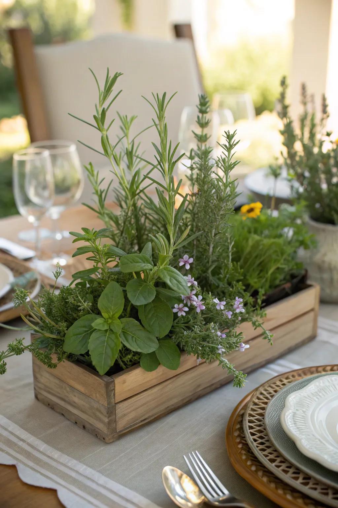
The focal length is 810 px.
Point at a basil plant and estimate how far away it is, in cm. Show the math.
Position in the image: (121, 305)
Edge pixels: (100, 373), (159, 255)
Size in pixels = sqrt((159 - 100)^2 + (373 - 255)^2) = 132 px
Physical size ≈ 15.5 cm
Distance = focal length * physical size / size in pixels = 810 * 15.5 / 132 = 95.1 cm
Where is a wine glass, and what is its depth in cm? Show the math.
Position in the image: (62, 186)
Edge pixels: (61, 266), (63, 141)
Size in pixels = sqrt((63 - 61)^2 + (266 - 141)^2) = 125 px
Physical size ≈ 22.2 cm
Distance = focal length * physical size / size in pixels = 810 * 22.2 / 125 = 143.9 cm
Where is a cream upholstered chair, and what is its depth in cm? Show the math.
Position in the image: (134, 84)
Edge pixels: (23, 99), (198, 73)
Size in pixels = sqrt((198 - 23)^2 + (99 - 73)^2) = 177 px
Physical size ≈ 48.1 cm
Distance = focal length * physical size / size in pixels = 810 * 48.1 / 177 = 220.1 cm
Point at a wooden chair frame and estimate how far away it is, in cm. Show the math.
Position in the image: (34, 81)
Edge pixels: (18, 87), (192, 37)
Size in pixels = sqrt((192 - 18)^2 + (87 - 37)^2) = 181 px
Physical size ≈ 46.1 cm
Distance = focal length * physical size / size in pixels = 810 * 46.1 / 181 = 206.3 cm
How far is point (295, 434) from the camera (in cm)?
91.1
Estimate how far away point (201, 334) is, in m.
0.97
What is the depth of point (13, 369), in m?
1.12
